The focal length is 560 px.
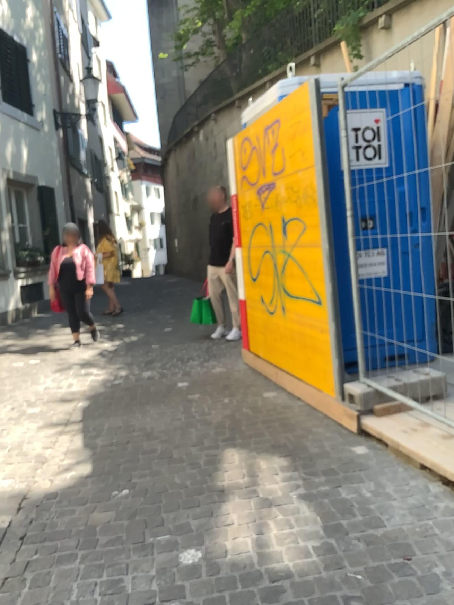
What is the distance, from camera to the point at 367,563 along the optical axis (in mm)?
2083

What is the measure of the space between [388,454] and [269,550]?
1.06 meters

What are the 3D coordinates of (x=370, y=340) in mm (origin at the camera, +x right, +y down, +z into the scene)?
(1143, 301, 4429)

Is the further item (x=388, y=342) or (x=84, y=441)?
(x=388, y=342)

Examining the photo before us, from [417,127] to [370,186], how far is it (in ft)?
1.92

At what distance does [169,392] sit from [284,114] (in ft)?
7.76

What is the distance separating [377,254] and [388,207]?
0.37 m

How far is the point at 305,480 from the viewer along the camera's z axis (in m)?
2.82

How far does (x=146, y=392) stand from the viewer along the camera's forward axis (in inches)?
186

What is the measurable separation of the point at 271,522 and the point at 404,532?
0.56 meters

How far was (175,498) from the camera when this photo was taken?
9.10 feet

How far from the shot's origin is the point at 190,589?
2045 millimetres

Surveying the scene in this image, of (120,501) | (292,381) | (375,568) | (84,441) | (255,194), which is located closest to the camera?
(375,568)

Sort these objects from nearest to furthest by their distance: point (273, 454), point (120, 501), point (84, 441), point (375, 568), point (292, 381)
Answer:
point (375, 568)
point (120, 501)
point (273, 454)
point (84, 441)
point (292, 381)

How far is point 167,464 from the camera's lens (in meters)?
3.19

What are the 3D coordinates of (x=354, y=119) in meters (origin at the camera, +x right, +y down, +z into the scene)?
(0.97, -1.39, 4.24)

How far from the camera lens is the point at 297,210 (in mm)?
3881

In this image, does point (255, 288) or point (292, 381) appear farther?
point (255, 288)

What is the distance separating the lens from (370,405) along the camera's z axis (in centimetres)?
345

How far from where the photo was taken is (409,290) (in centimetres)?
441

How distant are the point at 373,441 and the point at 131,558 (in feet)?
5.17

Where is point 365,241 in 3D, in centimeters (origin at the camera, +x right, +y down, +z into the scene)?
(107, -47, 433)
